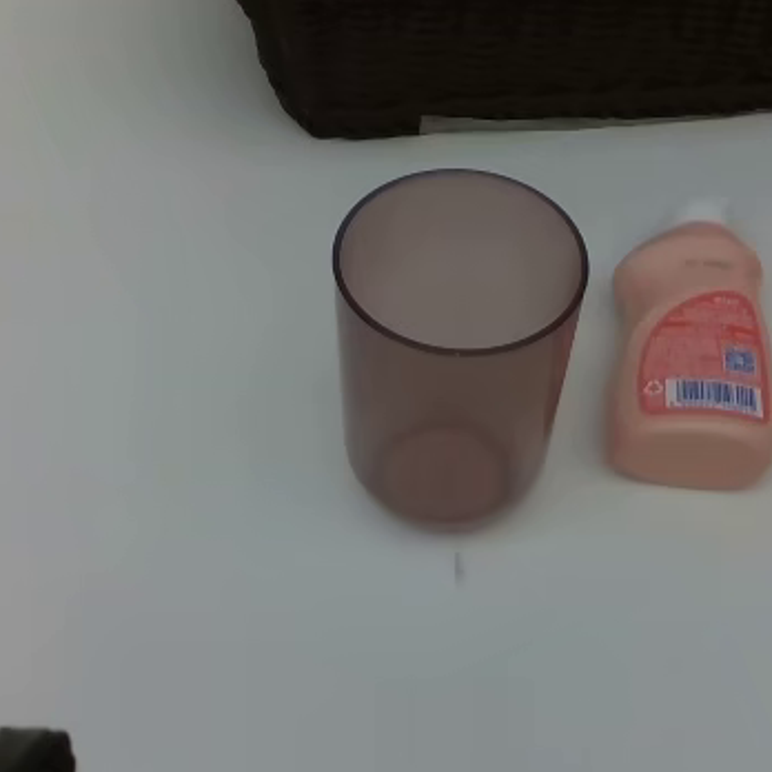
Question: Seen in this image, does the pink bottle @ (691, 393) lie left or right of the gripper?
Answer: right

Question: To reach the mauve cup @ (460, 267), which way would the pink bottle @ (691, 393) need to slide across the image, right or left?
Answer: left

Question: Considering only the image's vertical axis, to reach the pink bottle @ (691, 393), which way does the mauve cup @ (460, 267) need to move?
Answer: down

